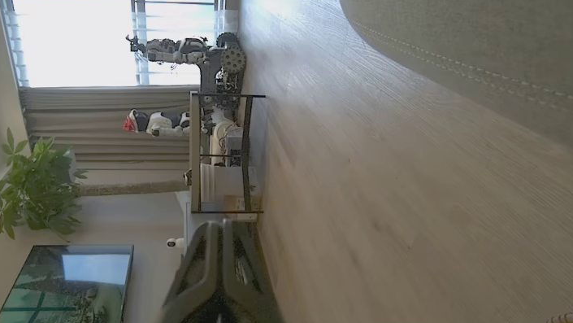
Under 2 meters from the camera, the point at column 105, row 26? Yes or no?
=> No.
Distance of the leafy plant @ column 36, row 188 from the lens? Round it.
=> 2.9 meters.
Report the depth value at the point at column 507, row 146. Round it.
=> 0.7 meters.
